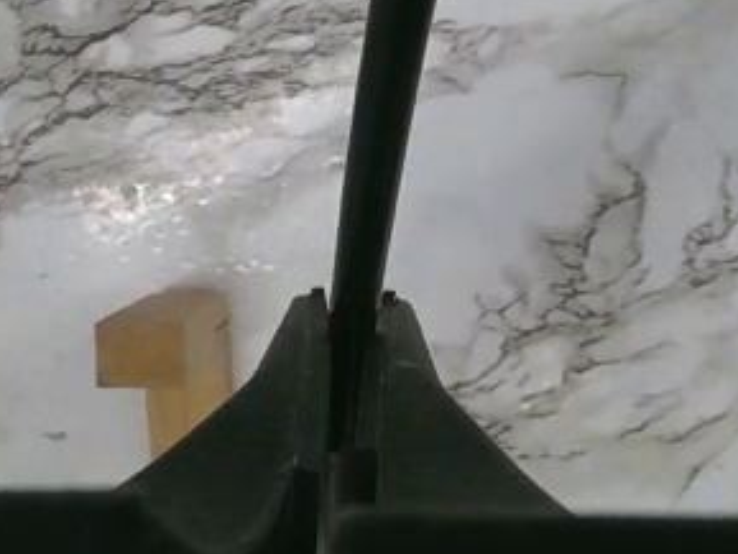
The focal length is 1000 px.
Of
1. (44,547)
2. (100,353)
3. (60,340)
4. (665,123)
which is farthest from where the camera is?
(60,340)

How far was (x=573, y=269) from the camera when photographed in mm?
268

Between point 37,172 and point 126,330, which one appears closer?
point 126,330

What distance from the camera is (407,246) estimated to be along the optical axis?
0.883ft

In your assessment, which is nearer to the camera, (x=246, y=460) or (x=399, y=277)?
(x=246, y=460)

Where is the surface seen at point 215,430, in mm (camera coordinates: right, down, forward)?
(-14, 14, 97)

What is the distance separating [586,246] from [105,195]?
0.426ft

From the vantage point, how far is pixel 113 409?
28.2cm

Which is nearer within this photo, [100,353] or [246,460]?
[246,460]

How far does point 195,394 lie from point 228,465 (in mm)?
174

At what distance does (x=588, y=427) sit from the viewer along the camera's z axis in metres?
0.275

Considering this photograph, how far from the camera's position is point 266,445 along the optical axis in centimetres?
9.2

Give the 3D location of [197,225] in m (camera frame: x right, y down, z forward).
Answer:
(-0.046, -0.014, 0.272)

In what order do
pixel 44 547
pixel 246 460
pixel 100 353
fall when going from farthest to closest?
pixel 100 353
pixel 246 460
pixel 44 547

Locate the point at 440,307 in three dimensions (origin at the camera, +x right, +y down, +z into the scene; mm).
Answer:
(19, 8, 272)

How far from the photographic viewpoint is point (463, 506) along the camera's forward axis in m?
0.077

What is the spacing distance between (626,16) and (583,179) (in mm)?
44

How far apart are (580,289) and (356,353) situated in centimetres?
15.9

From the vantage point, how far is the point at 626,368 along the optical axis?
0.272 m

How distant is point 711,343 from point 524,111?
81 millimetres

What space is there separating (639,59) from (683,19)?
1.5 cm

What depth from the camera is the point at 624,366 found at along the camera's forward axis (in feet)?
0.891

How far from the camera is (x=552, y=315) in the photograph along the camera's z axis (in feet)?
0.887
